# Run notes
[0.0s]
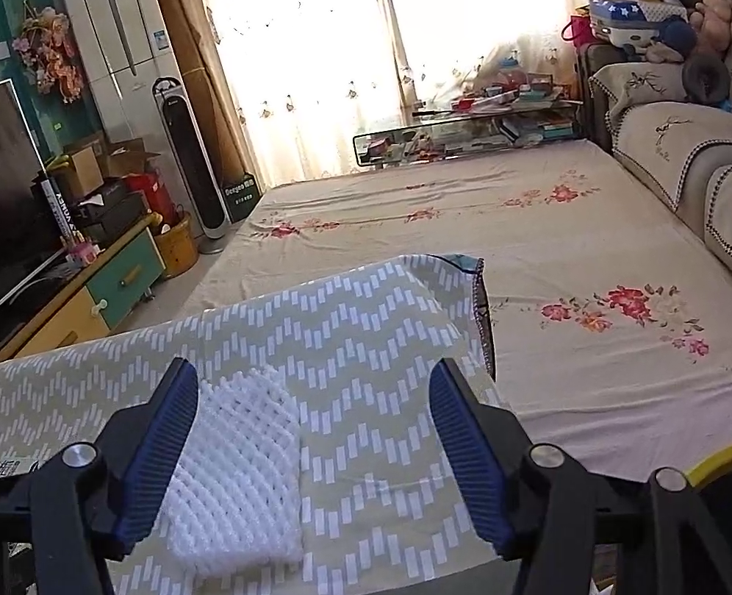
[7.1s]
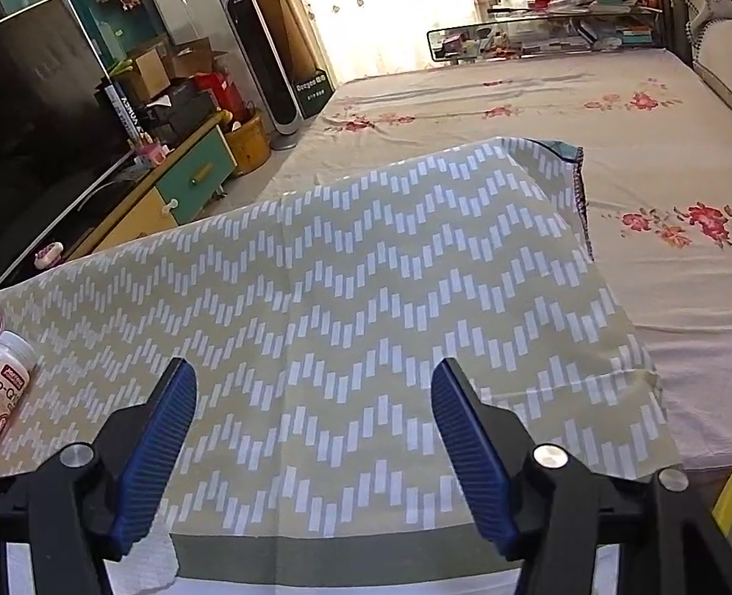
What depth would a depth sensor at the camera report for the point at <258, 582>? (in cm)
16.1
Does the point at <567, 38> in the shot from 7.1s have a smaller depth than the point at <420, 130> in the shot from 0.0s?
yes
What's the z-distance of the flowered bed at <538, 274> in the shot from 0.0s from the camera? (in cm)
123.2
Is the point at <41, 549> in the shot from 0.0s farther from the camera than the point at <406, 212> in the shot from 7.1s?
no
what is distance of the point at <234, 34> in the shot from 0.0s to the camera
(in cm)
228.6
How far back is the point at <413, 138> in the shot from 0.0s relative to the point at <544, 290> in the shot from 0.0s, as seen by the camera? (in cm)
114.4
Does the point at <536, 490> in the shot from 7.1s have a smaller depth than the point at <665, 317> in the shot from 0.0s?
yes
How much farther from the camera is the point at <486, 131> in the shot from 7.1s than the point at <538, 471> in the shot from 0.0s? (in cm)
137.1
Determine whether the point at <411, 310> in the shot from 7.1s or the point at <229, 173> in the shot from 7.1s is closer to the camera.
point at <411, 310> in the shot from 7.1s
